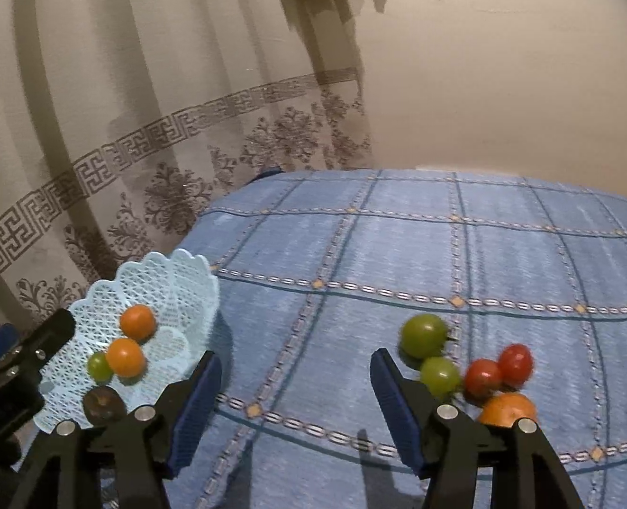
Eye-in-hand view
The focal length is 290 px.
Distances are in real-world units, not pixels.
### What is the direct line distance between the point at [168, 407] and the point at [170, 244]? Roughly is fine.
45 centimeters

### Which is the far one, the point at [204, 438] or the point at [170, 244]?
the point at [170, 244]

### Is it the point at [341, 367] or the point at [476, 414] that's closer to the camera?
the point at [476, 414]

